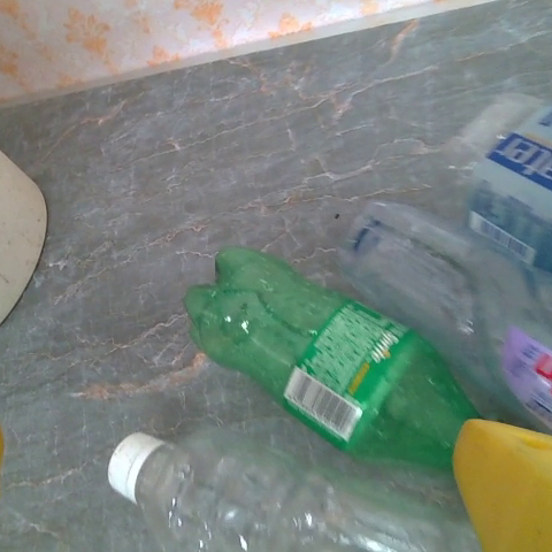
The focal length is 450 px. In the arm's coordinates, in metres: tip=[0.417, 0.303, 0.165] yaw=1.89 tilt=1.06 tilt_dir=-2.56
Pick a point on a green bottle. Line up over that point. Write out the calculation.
Green bottle: at (339, 362)
Where the gripper would land: (335, 486)
Offset right in the picture ≈ 0.008 m
Offset up in the picture ≈ 0.044 m
Picture right, in the arm's axes = (cos(yaw), sin(yaw)) = (cos(1.89), sin(1.89)) = (-0.314, 0.949)
Picture up, in the arm's axes = (-sin(yaw), cos(yaw)) = (-0.949, -0.314)
Move = offset right × picture right + offset up × picture up = 0.008 × (-0.314, 0.949) + 0.044 × (-0.949, -0.314) = (-0.044, -0.006) m
Goal = tip + move = (0.417, 0.303) + (-0.044, -0.006) = (0.373, 0.297) m
Distance to move = √((-0.044)² + (-0.006)²) = 0.044 m
Lined up to begin with (within 0.02 m)? 0.044 ≥ 0.02, so no
